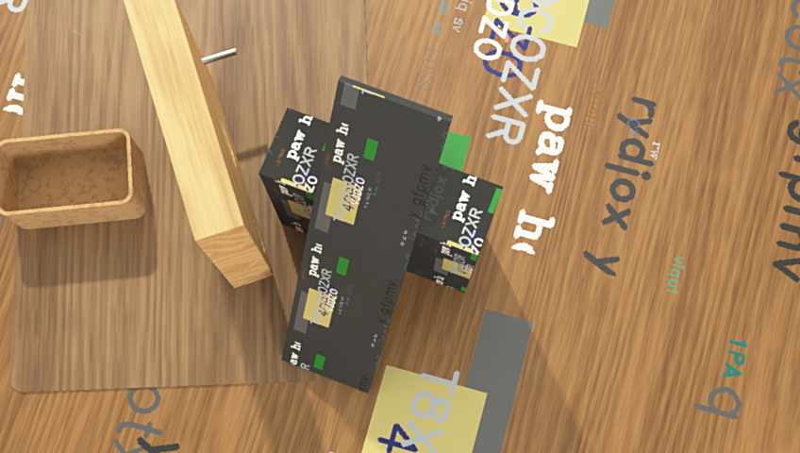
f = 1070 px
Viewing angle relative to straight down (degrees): 14
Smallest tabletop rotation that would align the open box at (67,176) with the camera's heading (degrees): 84
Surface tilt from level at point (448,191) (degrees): 0
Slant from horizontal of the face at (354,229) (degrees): 56
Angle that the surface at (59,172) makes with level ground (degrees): 0
